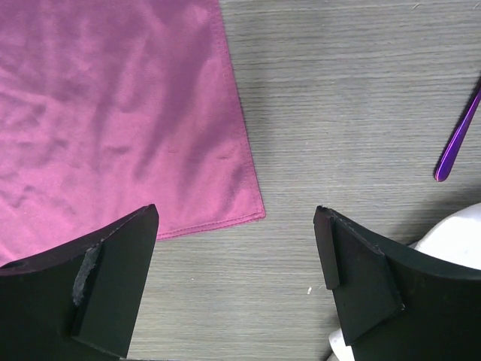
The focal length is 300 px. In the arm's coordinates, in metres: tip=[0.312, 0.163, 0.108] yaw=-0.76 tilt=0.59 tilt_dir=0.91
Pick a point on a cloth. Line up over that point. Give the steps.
Cloth: at (121, 113)
Going straight down, the gripper lands at: (245, 169)
Gap right in the image ~ -0.098 m
Gap up in the image ~ 0.044 m
Image right, in the arm's axes = (cos(yaw), sin(yaw)) = (cos(-0.76), sin(-0.76)) = (0.725, -0.689)
Image up, in the arm's axes = (-sin(yaw), cos(yaw)) = (0.689, 0.725)
Move = gap right * image right + gap up * image up = -0.098 * (0.725, -0.689) + 0.044 * (0.689, 0.725) = (-0.041, 0.099) m
Target = tip + move = (0.312, 0.163) + (-0.041, 0.099) = (0.271, 0.262) m
Length of the move = sqrt((-0.041)**2 + 0.099**2) = 0.107 m
Lined up before the move (within 0.02 m)? 0.107 >= 0.02, so no
